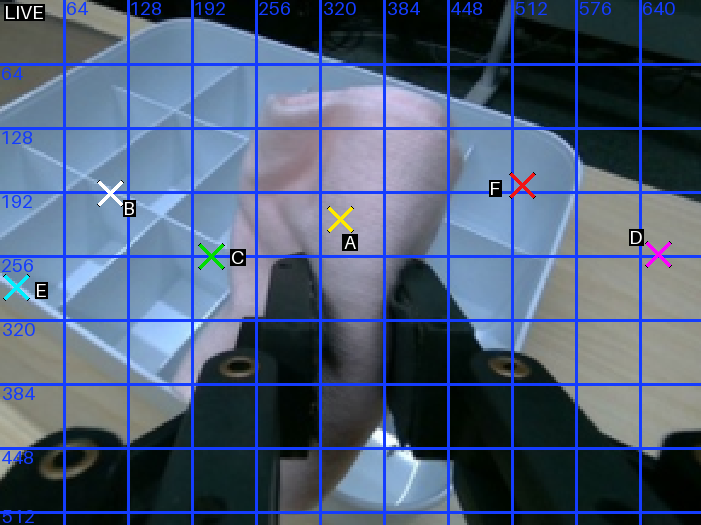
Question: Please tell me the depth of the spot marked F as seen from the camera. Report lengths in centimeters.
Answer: 31.0

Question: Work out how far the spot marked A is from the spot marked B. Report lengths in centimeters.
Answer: 22.1

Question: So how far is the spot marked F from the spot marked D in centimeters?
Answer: 11.6

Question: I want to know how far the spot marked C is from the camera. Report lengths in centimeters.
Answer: 25.2

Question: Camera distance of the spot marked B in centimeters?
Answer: 26.2

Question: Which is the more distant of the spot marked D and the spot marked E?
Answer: spot marked D

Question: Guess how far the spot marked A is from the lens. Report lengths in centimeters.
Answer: 9.1

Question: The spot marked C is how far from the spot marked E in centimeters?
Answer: 9.3

